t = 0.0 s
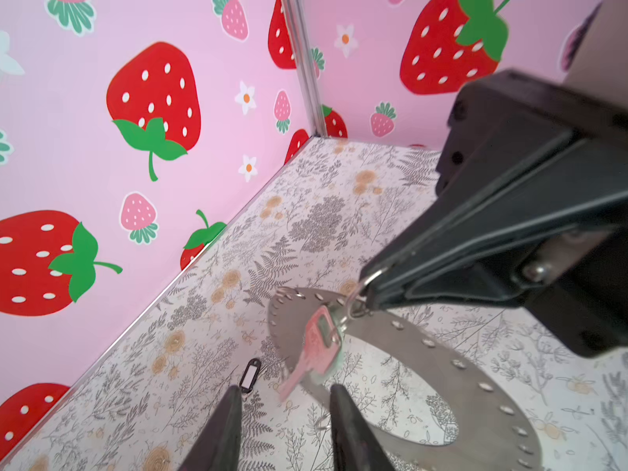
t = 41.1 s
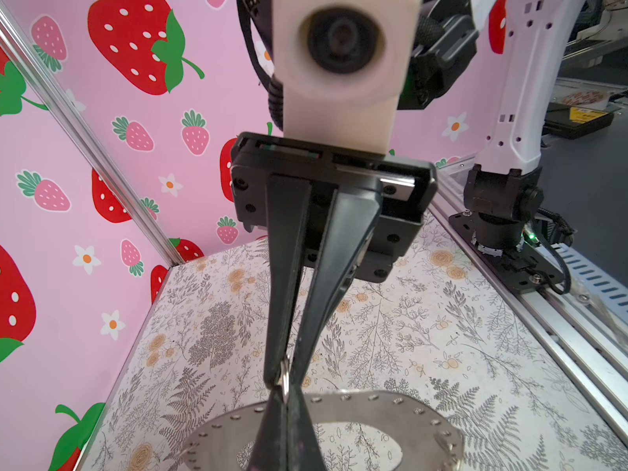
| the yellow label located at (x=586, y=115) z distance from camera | 68.6 cm |
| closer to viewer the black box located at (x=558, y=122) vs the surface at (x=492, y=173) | The surface at (x=492, y=173) |
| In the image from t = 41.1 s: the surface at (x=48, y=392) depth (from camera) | 39.0 cm |
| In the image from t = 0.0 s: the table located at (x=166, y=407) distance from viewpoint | 37.8 cm |
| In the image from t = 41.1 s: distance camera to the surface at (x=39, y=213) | 45.9 cm |
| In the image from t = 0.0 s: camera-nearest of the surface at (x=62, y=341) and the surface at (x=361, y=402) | The surface at (x=361, y=402) |
